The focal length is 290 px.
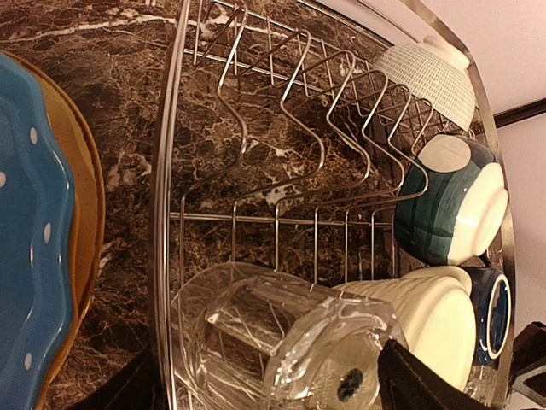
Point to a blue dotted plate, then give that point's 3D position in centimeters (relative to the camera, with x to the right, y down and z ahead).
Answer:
(30, 231), at (-9.6, 1.0, 9.3)

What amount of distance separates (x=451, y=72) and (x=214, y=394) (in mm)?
272

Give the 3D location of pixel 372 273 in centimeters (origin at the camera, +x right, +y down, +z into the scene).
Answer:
(9.9, 6.3, 25.6)

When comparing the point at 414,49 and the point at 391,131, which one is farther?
the point at 391,131

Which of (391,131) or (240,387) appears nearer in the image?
(240,387)

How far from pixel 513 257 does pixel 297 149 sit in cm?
23.5

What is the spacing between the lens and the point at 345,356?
8.1 cm

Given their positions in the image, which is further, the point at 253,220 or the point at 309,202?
the point at 309,202

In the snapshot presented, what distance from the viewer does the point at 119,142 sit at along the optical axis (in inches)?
6.58

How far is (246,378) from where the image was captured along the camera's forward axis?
0.079 metres

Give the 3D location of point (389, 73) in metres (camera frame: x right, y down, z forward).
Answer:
(0.105, -0.113, 0.216)

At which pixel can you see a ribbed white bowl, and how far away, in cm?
(426, 73), 19.9 cm

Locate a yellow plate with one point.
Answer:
(81, 213)

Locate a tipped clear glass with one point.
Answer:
(281,333)

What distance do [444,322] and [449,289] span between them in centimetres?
1.7

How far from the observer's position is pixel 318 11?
0.290 m

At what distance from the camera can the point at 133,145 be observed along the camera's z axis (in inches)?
6.75

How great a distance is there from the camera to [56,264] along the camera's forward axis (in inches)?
3.57

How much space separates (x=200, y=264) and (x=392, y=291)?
117mm

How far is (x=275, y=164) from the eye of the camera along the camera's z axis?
222 millimetres

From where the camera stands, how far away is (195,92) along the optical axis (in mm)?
199
